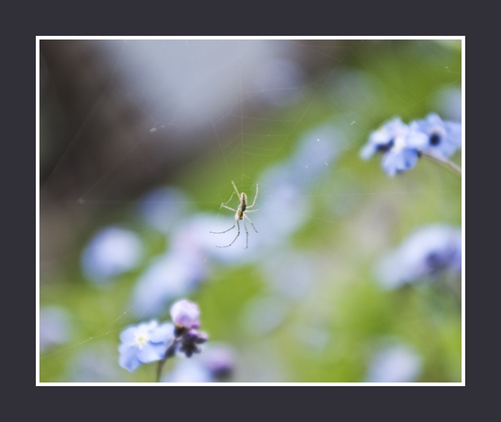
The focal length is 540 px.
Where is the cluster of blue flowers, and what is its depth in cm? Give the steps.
Position in the image: (413, 141)
Edges: (360, 153), (460, 132)
Size in pixels = sqrt((460 - 360)^2 + (153 - 132)^2) = 102 px
Actual size ≈ 1.4 cm
Distance = focal length * actual size / size in pixels = 540 * 1.4 / 102 = 7.4 cm
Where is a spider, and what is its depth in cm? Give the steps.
Position in the image: (240, 214)
Edges: (230, 246), (256, 183)
Size in pixels = sqrt((256 - 230)^2 + (246 - 183)^2) = 68 px
Actual size ≈ 1.1 cm
Distance = focal length * actual size / size in pixels = 540 * 1.1 / 68 = 8.7 cm
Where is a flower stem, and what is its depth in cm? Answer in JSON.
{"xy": [166, 357], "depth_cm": 6.7}
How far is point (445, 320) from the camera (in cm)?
8.0
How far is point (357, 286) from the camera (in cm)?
8.8
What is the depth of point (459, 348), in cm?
8.0
